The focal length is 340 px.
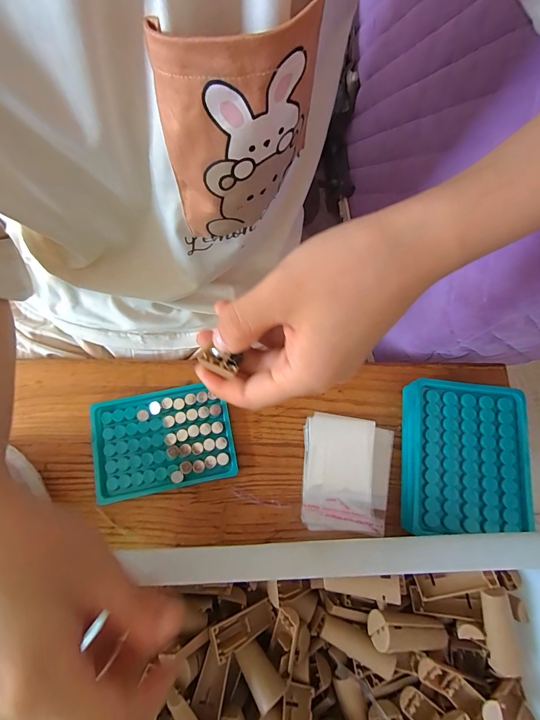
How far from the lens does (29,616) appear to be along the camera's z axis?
124mm

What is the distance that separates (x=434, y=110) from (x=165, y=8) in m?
0.253

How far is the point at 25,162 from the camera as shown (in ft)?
0.627

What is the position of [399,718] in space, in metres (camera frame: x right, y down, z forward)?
(0.084, 0.233, 0.218)

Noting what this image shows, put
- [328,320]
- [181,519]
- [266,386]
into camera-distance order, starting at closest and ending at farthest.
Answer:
1. [328,320]
2. [266,386]
3. [181,519]

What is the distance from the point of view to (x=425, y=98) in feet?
0.980

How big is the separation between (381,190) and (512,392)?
0.253m

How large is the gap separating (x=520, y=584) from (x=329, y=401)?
0.191 m

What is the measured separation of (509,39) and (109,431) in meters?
0.432

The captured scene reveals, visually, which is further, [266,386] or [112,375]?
[112,375]

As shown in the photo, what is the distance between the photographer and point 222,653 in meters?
0.218

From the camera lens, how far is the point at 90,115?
176mm

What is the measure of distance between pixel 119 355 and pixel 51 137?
221 mm

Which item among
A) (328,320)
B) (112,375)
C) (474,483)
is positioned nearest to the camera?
(328,320)

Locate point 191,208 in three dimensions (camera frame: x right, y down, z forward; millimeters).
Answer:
(-51, -98, 217)

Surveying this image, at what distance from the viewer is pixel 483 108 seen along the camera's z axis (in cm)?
24.5

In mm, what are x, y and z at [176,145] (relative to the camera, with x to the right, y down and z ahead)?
(-49, -112, 175)

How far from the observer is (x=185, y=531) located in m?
0.310

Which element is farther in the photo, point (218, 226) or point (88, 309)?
point (88, 309)

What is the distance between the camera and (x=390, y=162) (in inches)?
14.04

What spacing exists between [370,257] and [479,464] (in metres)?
0.244

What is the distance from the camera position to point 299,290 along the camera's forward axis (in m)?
0.135

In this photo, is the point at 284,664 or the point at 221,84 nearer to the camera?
the point at 221,84
